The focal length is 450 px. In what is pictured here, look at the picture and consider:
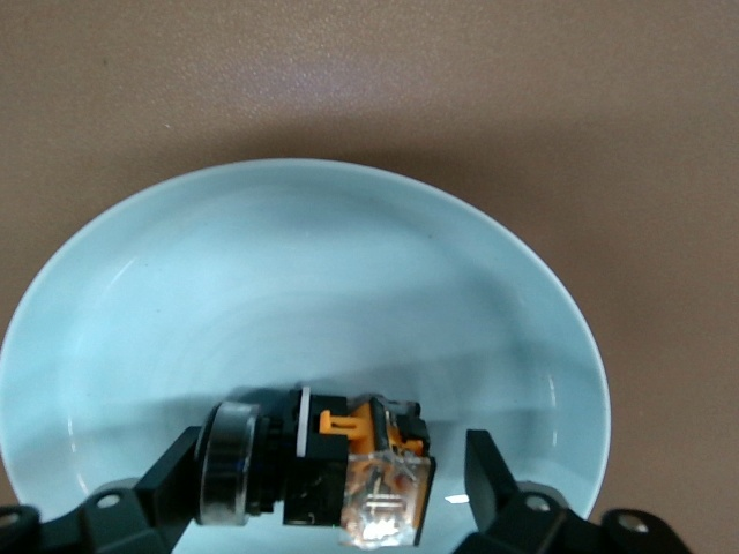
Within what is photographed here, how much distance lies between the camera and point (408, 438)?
0.136m

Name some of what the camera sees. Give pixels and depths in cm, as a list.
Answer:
- blue plate (306,290): 13.6 cm
- switch (318,473): 12.4 cm

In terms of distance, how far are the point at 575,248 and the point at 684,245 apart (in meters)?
0.034

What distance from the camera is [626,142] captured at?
0.413ft

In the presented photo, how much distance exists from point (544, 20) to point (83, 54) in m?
0.121

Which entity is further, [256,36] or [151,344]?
[151,344]

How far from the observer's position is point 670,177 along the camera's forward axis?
129 millimetres

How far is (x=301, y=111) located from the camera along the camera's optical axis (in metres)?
0.121

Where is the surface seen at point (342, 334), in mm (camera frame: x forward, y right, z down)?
(141, -9, 17)

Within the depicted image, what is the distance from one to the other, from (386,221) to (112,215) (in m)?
0.070

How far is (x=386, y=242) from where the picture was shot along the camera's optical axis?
0.425 ft

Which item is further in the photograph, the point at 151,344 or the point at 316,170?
the point at 151,344

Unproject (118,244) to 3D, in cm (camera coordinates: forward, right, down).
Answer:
(12.0, -6.9, -0.9)

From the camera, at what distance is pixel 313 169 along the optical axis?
113mm

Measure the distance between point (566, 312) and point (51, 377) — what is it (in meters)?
0.153

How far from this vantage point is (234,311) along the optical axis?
13.8cm

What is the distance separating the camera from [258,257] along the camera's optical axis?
13.1 cm

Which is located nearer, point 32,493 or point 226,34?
point 226,34
